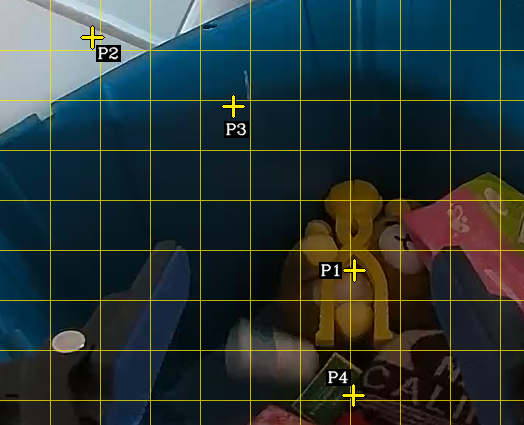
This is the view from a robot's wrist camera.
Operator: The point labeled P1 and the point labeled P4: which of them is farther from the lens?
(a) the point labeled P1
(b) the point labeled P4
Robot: a
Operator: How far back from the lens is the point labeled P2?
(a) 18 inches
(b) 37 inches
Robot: a
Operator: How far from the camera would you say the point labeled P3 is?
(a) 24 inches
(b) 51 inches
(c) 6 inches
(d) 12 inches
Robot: d
